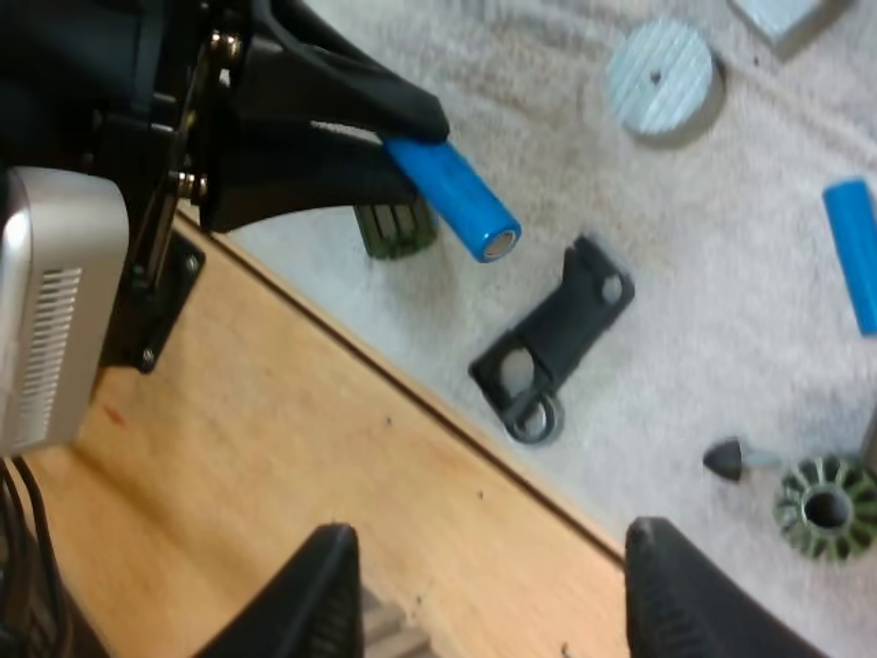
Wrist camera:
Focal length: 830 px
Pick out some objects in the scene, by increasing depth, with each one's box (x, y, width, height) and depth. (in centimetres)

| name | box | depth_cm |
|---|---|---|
| green gear | [774, 455, 103, 107] | 33.0 |
| black cone-tipped part | [703, 439, 41, 44] | 37.0 |
| gray round disc | [606, 18, 118, 127] | 38.0 |
| black plastic bracket | [470, 237, 164, 207] | 40.8 |
| green gear | [355, 197, 82, 62] | 43.9 |
| black plastic bracket | [101, 232, 105, 142] | 54.9 |

